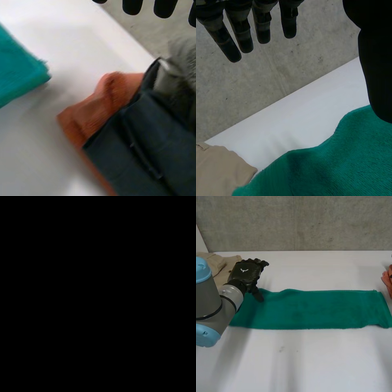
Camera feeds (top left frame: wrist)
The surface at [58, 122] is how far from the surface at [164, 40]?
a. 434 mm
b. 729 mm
a.
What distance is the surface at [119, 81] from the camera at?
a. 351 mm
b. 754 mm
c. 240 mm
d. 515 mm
c.
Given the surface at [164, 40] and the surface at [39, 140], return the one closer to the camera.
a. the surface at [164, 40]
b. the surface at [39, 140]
b.
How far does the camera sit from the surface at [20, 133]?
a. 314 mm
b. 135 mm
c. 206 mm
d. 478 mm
c.
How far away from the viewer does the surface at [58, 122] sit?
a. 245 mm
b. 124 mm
a.
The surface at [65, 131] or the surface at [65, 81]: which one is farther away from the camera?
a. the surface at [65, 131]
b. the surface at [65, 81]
b.
